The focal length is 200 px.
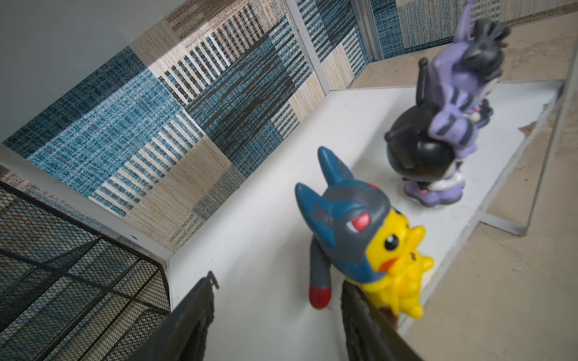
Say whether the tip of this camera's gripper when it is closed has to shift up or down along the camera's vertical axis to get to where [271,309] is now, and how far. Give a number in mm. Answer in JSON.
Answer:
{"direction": "down", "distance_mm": 30}

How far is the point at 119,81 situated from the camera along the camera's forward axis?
1.079ft

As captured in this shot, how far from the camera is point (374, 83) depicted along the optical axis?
1.803ft

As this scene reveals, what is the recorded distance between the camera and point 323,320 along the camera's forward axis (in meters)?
0.109

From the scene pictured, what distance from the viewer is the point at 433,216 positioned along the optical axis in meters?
0.113

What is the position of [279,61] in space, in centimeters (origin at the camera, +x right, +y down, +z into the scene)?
(0.4, -25.6, 49.1)

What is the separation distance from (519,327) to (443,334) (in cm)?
5.6

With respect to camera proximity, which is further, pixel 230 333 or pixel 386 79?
pixel 386 79

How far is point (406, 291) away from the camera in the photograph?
0.252 ft

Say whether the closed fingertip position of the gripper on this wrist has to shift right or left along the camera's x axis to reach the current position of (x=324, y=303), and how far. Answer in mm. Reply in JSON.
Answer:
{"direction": "right", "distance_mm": 22}

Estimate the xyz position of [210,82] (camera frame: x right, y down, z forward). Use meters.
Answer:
(-0.135, -0.174, 0.411)

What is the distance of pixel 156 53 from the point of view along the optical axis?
1.151ft

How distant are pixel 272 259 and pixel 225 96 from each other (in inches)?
14.51

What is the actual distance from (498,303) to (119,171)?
1.704 feet

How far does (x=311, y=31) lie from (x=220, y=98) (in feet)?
1.010

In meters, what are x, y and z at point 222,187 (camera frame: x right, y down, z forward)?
(-0.126, 0.028, 0.465)

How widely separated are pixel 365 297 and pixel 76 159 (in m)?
0.428

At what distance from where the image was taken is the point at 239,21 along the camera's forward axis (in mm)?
422

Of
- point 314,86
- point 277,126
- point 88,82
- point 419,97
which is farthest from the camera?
point 314,86

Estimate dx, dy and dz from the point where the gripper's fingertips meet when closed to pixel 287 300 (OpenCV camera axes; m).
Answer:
(0.007, 0.023, 0.033)

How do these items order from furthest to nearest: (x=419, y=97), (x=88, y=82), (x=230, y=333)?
(x=88, y=82)
(x=230, y=333)
(x=419, y=97)

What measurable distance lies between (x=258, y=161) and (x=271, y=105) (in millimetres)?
133

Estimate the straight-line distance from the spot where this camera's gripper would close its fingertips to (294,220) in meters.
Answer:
0.076

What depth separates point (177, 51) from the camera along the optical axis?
36.8 cm

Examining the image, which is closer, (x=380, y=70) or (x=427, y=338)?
(x=427, y=338)

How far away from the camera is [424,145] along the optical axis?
0.086 m

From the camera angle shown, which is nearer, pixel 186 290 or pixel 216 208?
pixel 186 290
